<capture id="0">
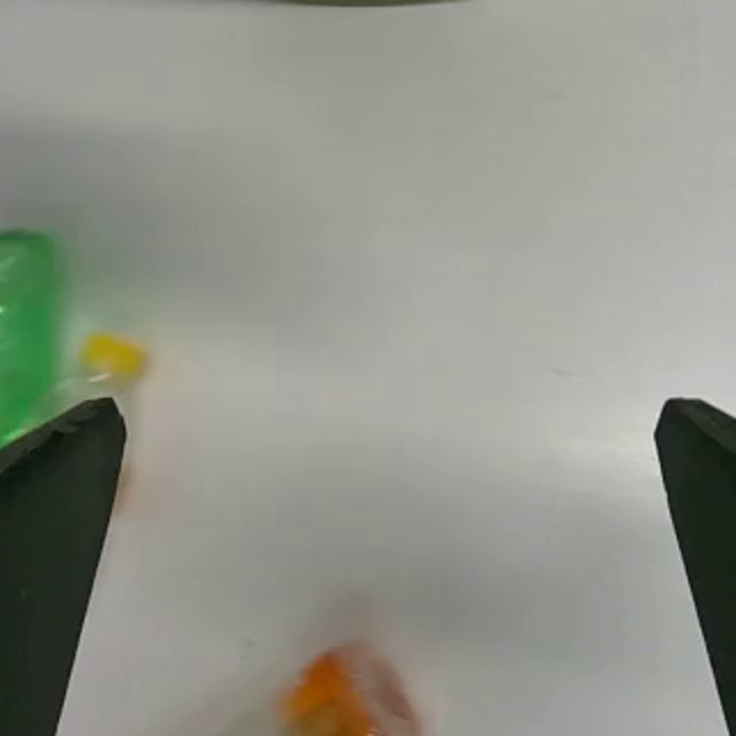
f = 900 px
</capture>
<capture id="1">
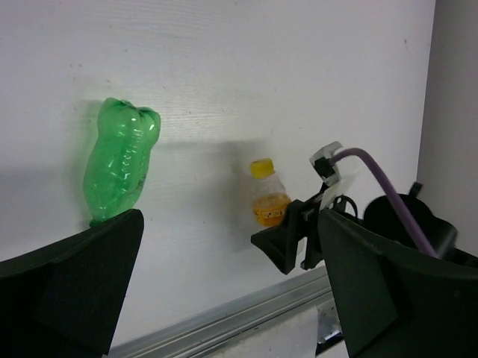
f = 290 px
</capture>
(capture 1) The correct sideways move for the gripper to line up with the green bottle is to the left.
